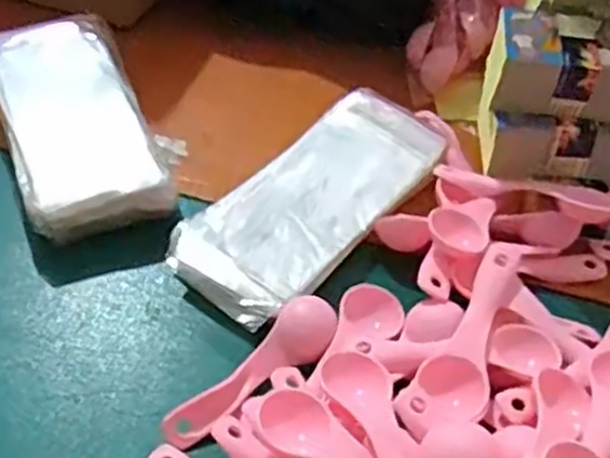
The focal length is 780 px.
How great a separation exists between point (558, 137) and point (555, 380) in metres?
0.16

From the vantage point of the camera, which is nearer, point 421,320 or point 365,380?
point 365,380

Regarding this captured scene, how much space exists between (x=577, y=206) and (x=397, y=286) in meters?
0.12

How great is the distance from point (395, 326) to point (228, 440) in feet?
0.40

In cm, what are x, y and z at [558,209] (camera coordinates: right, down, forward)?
(15.3, -1.2, 47.5)

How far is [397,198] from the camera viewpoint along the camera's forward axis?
49.7 cm

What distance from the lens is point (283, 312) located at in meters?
0.43

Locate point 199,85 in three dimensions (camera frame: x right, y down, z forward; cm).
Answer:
(-7.9, -10.7, 58.8)

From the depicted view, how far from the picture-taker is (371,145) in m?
0.52

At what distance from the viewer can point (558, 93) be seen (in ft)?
1.53

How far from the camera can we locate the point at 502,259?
1.463ft

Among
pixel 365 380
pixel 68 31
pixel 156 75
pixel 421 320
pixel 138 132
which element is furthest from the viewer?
pixel 156 75

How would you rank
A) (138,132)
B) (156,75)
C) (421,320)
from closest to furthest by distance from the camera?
(421,320)
(138,132)
(156,75)

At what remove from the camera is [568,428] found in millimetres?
379

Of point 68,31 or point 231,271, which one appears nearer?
point 231,271

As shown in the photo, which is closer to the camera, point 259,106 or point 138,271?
point 138,271

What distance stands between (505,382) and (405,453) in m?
0.08

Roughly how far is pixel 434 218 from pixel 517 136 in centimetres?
8.2

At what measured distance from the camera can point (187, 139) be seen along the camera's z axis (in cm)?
55.2

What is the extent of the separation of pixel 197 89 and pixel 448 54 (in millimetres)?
191

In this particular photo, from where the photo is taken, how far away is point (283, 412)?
363mm

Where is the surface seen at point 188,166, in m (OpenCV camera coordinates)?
(-0.080, -0.043, 0.538)

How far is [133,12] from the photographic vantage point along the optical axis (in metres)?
0.64
